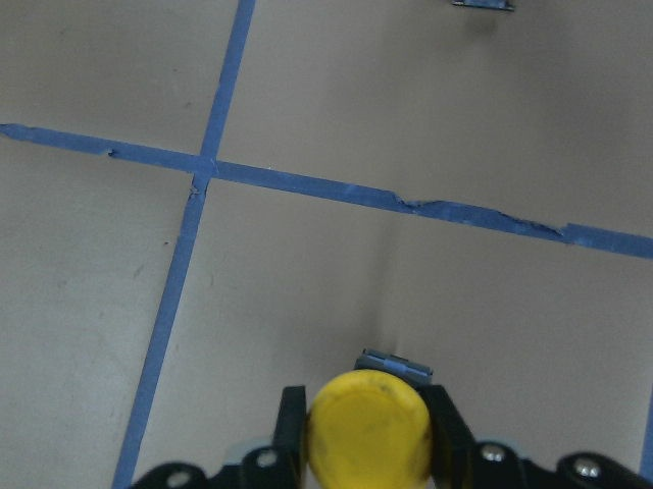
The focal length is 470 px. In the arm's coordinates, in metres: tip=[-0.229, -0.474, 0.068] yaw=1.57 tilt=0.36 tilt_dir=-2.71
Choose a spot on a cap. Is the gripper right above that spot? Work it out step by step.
Cap: at (367, 427)
Where the gripper would land: (363, 415)
Error right in the picture: about 0.003 m
Error up in the picture: about 0.000 m
Picture right, in the arm's axes = (cos(yaw), sin(yaw)) = (cos(1.57), sin(1.57)) = (0.001, 1.000)
Picture up, in the arm's axes = (-sin(yaw), cos(yaw)) = (-1.000, 0.001)
Move = error right * picture right + error up * picture up = 0.003 * (0.001, 1.000) + 0.000 * (-1.000, 0.001) = (0.000, 0.003) m
New position = tip + move = (-0.229, -0.474) + (0.000, 0.003) = (-0.229, -0.471) m
Length of the move = sqrt(0.000^2 + 0.003^2) = 0.003 m
Lined up (within 0.02 m)? 0.003 < 0.02, so yes
